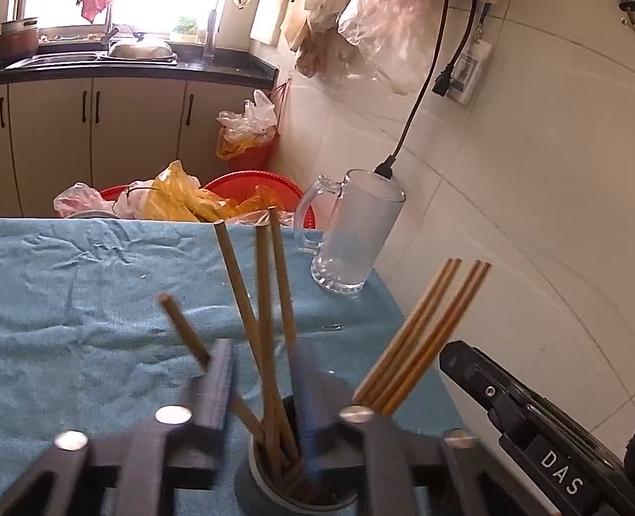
Could you estimate how far the point at (313,283) is from the camera? Report lengths in centimetres. Format: JSON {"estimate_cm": 45.4}
Could you estimate how far the point at (222,435) is from the camera? Report lengths in centimetres. Format: JSON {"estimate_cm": 6.9}
Could you estimate how far the point at (240,163) is from the camera? Report lengths in centimetres. Format: JSON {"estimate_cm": 115.4}
Could you estimate how far the point at (273,78) is from the camera? Report lengths in centimetres. Format: JSON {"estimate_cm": 120.4}
